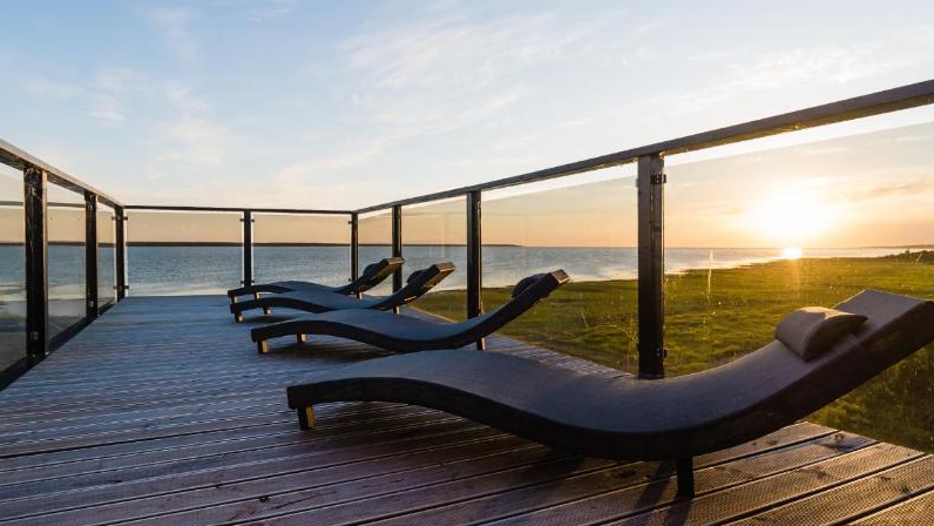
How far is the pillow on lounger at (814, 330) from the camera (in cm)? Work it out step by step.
Edge pixels: (799, 358), (864, 315)
Physical size ≈ 22.7 cm
Size in pixels = √((864 − 799)² + (358 − 315)²) = 78 px
Focal length ≈ 570 px
Distance = focal length × physical size ÷ size in pixels = 570 × 22.7 ÷ 78 = 165.9 cm
